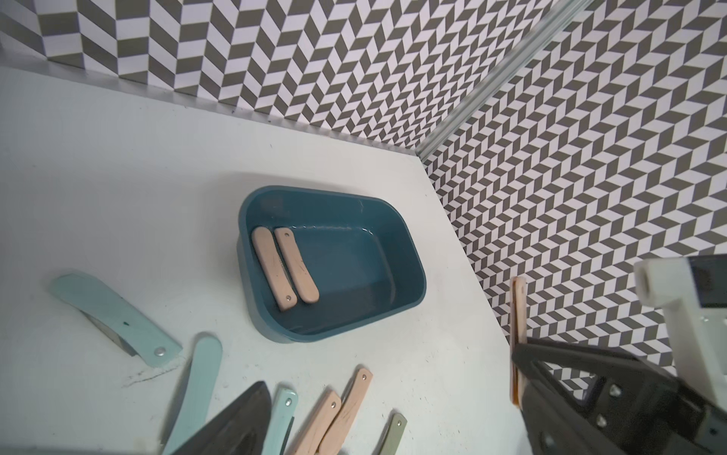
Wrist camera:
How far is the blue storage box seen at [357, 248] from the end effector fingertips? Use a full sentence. Measured from the fingertips, the blue storage box is 33.3 centimeters away.
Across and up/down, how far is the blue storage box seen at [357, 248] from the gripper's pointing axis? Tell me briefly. Move the gripper 4.5 centimeters left and 11.1 centimeters down.
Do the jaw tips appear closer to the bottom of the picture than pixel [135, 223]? Yes.
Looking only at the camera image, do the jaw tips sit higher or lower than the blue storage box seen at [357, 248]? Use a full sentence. The jaw tips are lower in the camera image.
